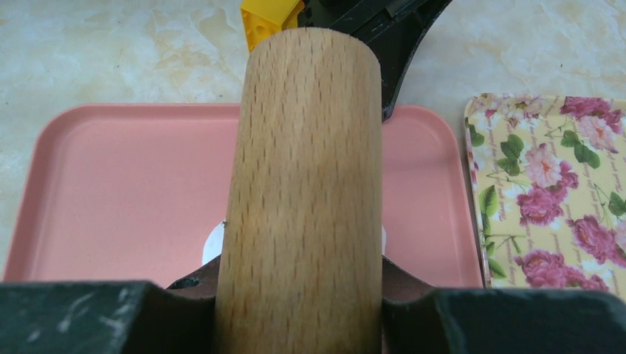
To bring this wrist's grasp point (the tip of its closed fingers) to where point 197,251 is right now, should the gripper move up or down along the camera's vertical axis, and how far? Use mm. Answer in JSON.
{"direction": "down", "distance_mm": 29}

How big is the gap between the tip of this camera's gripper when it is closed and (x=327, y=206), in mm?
79

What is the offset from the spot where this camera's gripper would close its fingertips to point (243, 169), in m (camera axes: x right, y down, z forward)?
(-0.013, -0.023, -0.070)

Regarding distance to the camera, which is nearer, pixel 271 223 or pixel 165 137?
pixel 271 223

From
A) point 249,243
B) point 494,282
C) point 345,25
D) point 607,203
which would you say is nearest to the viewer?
point 249,243

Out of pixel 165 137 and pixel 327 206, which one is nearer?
pixel 327 206

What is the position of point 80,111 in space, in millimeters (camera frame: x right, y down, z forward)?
(-175, -51, 237)

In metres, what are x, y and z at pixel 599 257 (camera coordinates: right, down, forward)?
(0.213, 0.058, 0.234)

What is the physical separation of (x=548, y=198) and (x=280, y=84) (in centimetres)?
25.6

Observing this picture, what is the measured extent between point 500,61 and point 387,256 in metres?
0.209

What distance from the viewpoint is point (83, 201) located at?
22.3cm

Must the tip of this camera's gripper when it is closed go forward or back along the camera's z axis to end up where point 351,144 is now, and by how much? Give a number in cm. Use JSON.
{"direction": "back", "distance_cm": 7.1}

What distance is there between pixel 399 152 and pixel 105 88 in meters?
0.240

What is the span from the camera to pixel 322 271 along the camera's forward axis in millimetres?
65

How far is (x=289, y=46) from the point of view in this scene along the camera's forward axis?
0.276ft

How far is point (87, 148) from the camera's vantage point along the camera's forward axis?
0.771 ft

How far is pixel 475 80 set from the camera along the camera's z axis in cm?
27.9

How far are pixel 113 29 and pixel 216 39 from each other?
0.088m

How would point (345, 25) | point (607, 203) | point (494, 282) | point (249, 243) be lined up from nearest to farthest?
point (249, 243)
point (345, 25)
point (494, 282)
point (607, 203)

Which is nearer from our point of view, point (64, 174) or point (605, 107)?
point (64, 174)

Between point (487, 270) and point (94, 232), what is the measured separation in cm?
27.1

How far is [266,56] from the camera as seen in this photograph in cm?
8.6

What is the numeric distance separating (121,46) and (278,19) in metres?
0.152

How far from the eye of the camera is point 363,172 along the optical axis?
0.079 meters

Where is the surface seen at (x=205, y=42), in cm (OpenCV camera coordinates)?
(-9.2, -11.7, 27.2)

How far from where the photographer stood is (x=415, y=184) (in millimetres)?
244

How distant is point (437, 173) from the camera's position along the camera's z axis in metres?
0.247
